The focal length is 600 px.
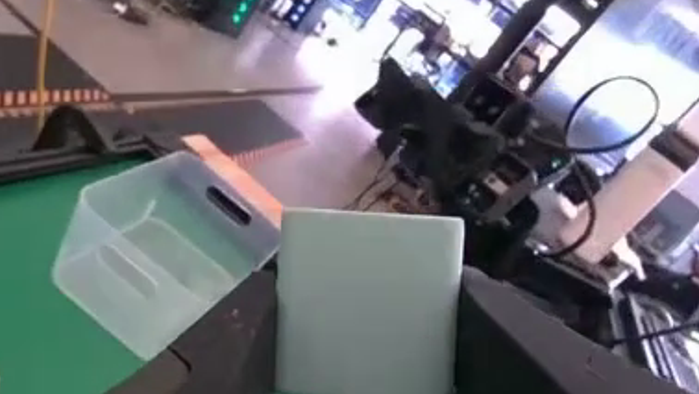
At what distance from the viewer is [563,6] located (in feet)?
3.56

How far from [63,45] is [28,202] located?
269.5 centimetres

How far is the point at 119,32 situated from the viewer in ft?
11.18

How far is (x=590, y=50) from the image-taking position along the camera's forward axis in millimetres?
979

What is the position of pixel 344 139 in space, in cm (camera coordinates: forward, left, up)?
(440.8, 4.4, 41.7)

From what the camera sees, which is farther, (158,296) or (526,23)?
(526,23)

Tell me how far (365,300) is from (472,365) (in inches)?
0.75

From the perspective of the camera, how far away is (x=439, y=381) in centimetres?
9.6

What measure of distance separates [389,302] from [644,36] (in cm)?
115.1

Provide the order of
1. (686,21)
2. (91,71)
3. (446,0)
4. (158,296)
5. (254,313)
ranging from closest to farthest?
(254,313) → (158,296) → (686,21) → (91,71) → (446,0)

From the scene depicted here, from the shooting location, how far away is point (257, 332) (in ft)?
0.26

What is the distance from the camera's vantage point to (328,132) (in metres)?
4.32

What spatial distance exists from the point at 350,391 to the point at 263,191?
74.1 centimetres

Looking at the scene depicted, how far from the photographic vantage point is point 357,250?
0.318 feet

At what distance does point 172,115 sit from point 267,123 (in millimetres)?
836

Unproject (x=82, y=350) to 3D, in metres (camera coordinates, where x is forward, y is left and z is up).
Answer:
(0.425, 0.197, -0.113)

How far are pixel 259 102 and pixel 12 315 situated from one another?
3607mm

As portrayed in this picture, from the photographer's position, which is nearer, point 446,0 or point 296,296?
point 296,296

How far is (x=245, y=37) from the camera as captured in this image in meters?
4.98

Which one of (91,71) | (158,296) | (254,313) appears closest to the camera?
(254,313)

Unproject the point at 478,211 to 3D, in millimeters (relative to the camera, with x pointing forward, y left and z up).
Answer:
(477, -99, -12)

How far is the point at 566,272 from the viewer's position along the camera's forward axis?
2.294 ft

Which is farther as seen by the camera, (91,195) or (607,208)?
(607,208)
